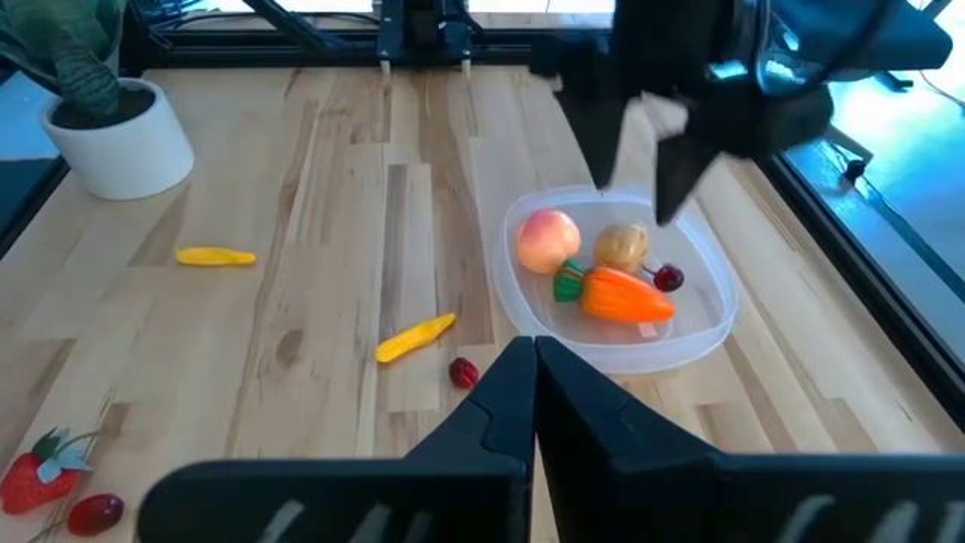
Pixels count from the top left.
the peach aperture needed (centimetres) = 5.5
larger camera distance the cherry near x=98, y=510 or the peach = peach
